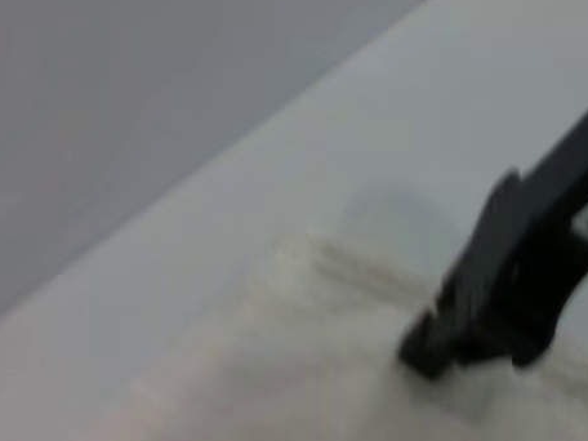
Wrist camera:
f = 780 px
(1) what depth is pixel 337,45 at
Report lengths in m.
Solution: around 0.502 metres
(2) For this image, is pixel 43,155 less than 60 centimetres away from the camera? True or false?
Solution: true
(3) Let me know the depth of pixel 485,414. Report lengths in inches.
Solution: around 11.7 inches
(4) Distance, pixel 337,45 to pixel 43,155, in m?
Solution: around 0.217 metres
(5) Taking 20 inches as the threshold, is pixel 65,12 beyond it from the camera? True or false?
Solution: false
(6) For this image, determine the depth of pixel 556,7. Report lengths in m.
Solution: around 0.538 metres
